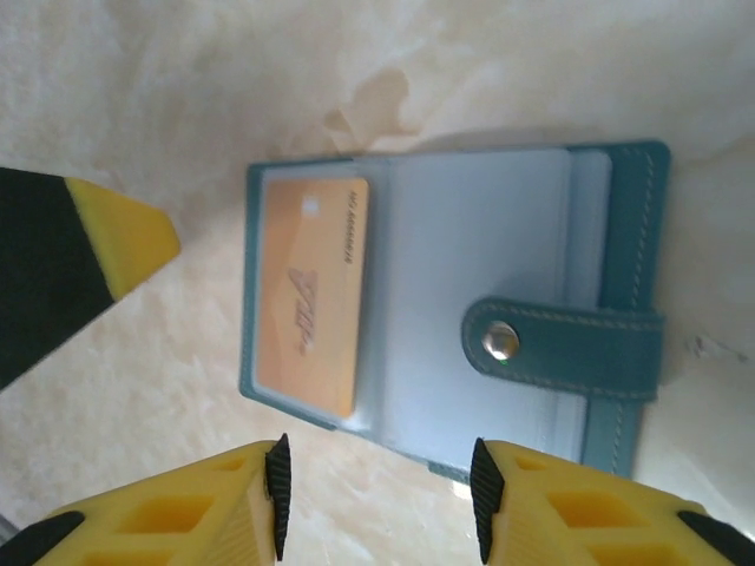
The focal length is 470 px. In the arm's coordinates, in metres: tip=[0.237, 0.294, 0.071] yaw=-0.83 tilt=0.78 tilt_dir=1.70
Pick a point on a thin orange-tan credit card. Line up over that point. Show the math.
Thin orange-tan credit card: pixel (313, 235)
Going straight down, the gripper lands at: (496, 402)
Error right in the image ≈ -0.070 m
Error up in the image ≈ 0.052 m
Image right, in the arm's axes = (cos(yaw), sin(yaw)) = (cos(-0.83), sin(-0.83)) = (0.675, -0.738)
Image up, in the arm's axes = (-sin(yaw), cos(yaw)) = (0.738, 0.675)
Move = error right × image right + error up × image up = -0.070 × (0.675, -0.738) + 0.052 × (0.738, 0.675) = (-0.009, 0.087) m
Goal = tip + move = (0.237, 0.294) + (-0.009, 0.087) = (0.228, 0.381) m
Distance to move = √((-0.009)² + 0.087²) = 0.087 m
Lined up already (within 0.02 m)? 0.087 ≥ 0.02, so no
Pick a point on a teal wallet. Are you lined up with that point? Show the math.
Teal wallet: pixel (510, 327)
Going straight down, the gripper lands at: (496, 402)
Error right in the image ≈ 0.010 m
Error up in the image ≈ 0.024 m
Image right, in the arm's axes = (cos(yaw), sin(yaw)) = (cos(-0.83), sin(-0.83)) = (0.675, -0.738)
Image up, in the arm's axes = (-sin(yaw), cos(yaw)) = (0.738, 0.675)
Move = error right × image right + error up × image up = 0.010 × (0.675, -0.738) + 0.024 × (0.738, 0.675) = (0.024, 0.009) m
Goal = tip + move = (0.237, 0.294) + (0.024, 0.009) = (0.261, 0.303) m
Distance to move = √(0.024² + 0.009²) = 0.026 m
Lined up (within 0.02 m)? 0.026 ≥ 0.02, so no
